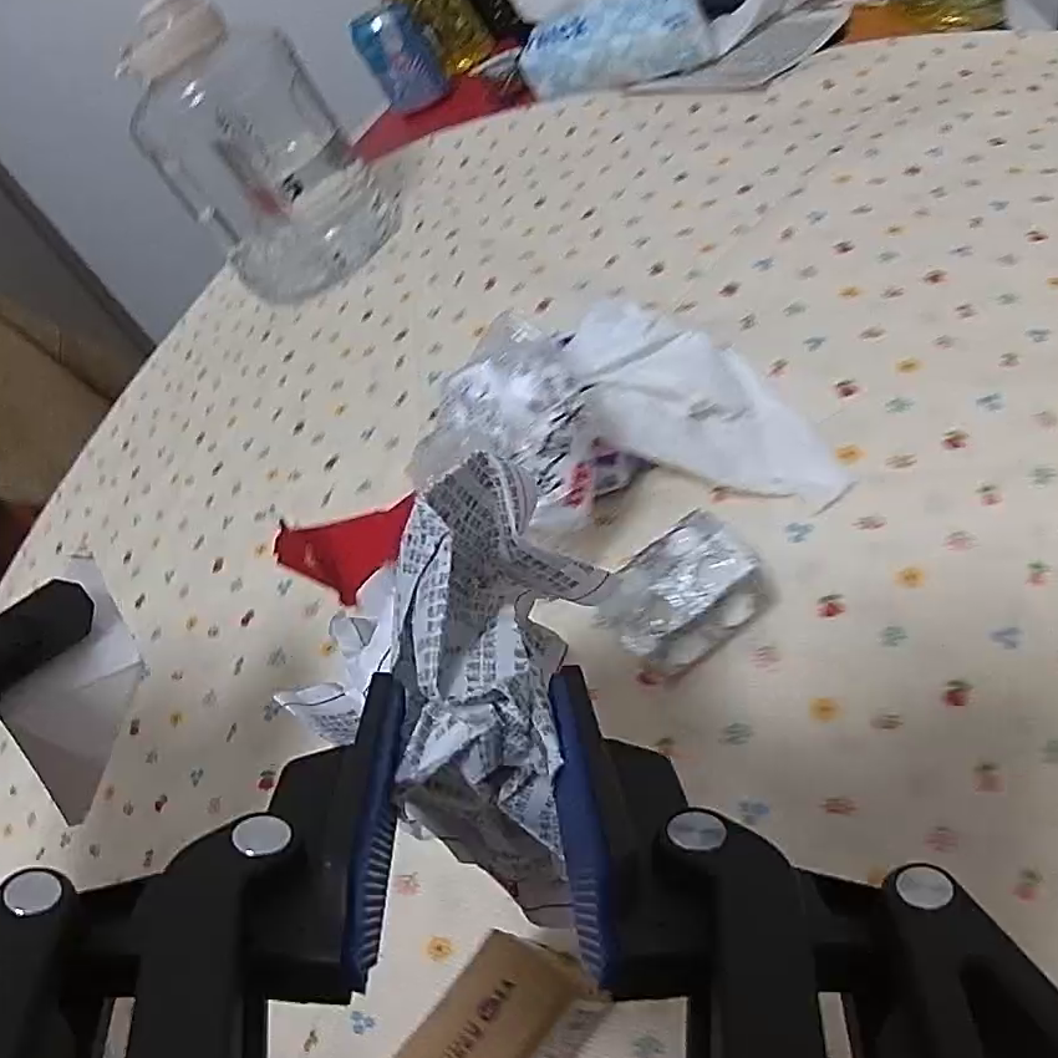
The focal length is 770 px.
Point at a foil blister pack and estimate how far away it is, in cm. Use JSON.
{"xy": [688, 594], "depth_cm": 20.0}
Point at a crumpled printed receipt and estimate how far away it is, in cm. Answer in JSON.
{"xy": [471, 637], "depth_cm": 11.4}
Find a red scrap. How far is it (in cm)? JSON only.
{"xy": [346, 557], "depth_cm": 29.2}
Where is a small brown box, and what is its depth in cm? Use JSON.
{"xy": [489, 1029], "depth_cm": 14.0}
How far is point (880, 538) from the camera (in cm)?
20.6
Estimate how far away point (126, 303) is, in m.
1.787
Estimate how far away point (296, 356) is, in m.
0.451
